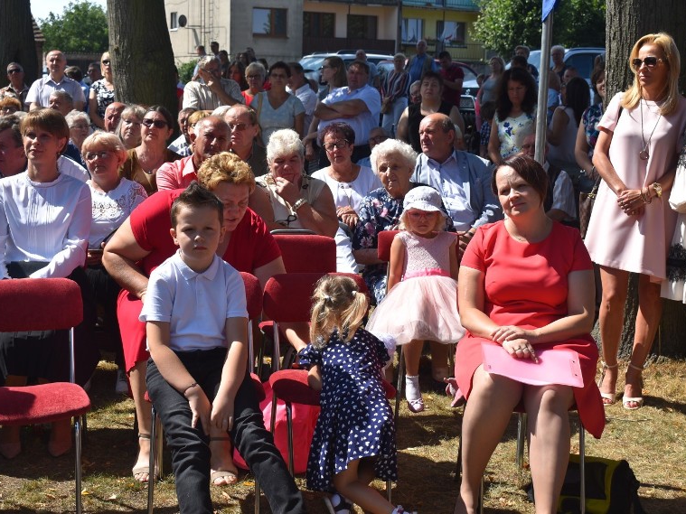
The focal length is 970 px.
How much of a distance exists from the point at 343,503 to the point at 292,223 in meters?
2.43

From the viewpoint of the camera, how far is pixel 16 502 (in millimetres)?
4441

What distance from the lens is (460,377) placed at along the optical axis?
170 inches

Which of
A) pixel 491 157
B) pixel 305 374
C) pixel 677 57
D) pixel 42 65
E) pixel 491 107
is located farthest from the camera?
pixel 42 65

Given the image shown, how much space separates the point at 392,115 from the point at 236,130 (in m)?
6.85

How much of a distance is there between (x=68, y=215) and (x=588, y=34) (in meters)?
35.9

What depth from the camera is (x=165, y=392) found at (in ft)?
13.4

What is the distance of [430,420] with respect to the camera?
18.6 feet

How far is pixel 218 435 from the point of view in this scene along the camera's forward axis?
4.08m

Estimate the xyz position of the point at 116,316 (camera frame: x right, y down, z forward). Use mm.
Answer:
(-1387, 365, 5910)

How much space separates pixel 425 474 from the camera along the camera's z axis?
485cm

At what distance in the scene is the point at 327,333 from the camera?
14.4 ft

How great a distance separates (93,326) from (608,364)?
3.09m

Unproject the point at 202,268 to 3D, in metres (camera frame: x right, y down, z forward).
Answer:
(-0.62, 0.05, 4.28)

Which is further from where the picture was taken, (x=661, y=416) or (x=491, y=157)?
(x=491, y=157)

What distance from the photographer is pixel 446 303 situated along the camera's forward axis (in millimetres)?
5768

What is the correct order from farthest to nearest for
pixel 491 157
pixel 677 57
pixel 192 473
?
1. pixel 491 157
2. pixel 677 57
3. pixel 192 473

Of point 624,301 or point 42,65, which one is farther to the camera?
point 42,65

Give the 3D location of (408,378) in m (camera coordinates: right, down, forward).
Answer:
(0.40, 0.74, 5.87)

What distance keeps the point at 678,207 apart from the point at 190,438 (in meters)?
3.15

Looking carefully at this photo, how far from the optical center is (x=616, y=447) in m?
5.17

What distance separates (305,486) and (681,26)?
380 cm

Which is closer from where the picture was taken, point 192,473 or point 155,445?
point 192,473
